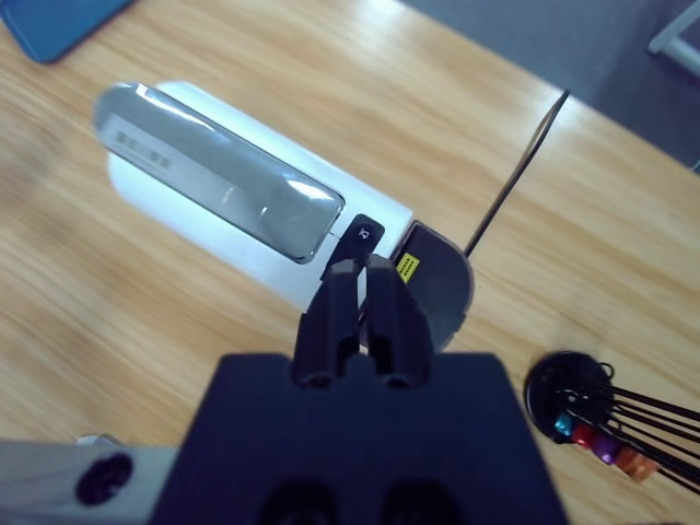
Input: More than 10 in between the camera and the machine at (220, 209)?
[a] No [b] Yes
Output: [a]
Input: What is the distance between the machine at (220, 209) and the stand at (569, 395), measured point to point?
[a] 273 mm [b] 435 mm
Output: [b]
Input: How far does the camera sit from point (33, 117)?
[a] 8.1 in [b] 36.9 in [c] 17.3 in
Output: [c]
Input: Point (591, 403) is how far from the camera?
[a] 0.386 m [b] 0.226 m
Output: [a]
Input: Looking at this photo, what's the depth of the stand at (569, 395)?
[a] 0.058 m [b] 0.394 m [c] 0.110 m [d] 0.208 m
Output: [b]
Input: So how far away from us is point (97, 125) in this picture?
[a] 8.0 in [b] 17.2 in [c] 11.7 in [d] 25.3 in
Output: [a]
